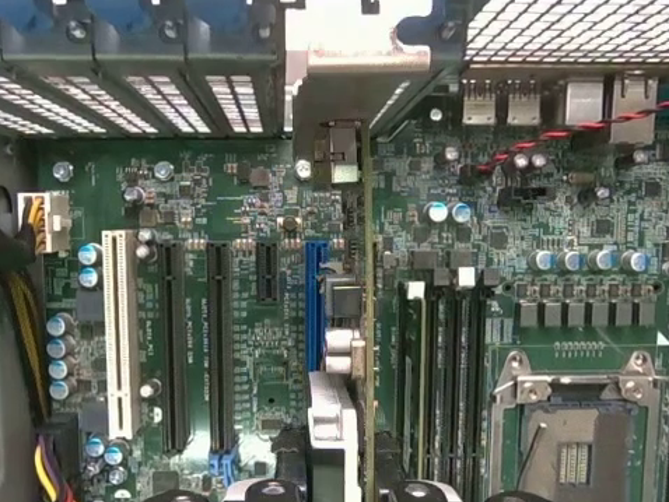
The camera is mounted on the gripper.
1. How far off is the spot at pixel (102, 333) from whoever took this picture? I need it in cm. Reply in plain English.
The distance between the lens and the spot at pixel (102, 333) is 22.7 cm.
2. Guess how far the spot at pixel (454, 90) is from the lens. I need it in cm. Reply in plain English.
The depth of the spot at pixel (454, 90) is 21.1 cm.
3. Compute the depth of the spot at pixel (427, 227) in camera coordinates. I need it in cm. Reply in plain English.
The spot at pixel (427, 227) lies at roughly 23.8 cm from the camera.
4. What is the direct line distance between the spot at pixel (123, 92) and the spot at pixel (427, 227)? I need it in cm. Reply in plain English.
The distance from the spot at pixel (123, 92) to the spot at pixel (427, 227) is 13.5 cm.
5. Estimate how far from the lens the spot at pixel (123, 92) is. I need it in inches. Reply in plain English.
Measured from the camera, the spot at pixel (123, 92) is 6.0 in away.
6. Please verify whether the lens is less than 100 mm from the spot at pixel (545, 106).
no
